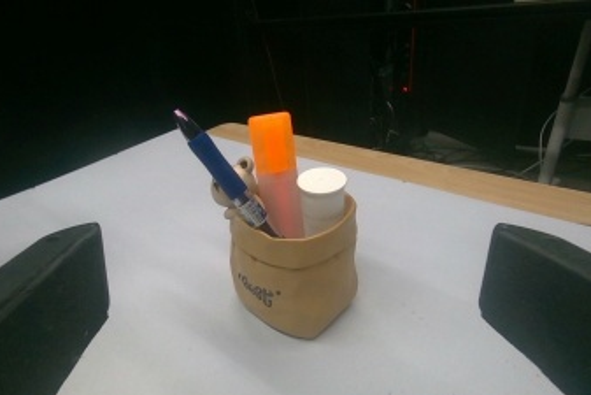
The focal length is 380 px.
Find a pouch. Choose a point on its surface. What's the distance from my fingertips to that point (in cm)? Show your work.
Where the fingertips would meet: at (281, 232), depth ≈ 11.2 cm
Pouch: at (293, 272), depth ≈ 20.9 cm
Ahead = object depth - fingertip depth = 20.9 - 11.2 = 9.7 cm
Right of the fingertips ≈ 1.5 cm
Down from the fingertips ≈ 2.8 cm
Total distance = √(ahead² + right² + down²) = √(9.7² + 1.5² + 2.8²) = 10.2 cm
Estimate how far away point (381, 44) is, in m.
1.837
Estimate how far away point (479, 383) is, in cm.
19.8
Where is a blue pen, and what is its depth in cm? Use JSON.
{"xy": [202, 146], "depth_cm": 19.6}
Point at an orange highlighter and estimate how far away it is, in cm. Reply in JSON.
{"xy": [272, 143], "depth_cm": 23.2}
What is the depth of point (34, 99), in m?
0.850
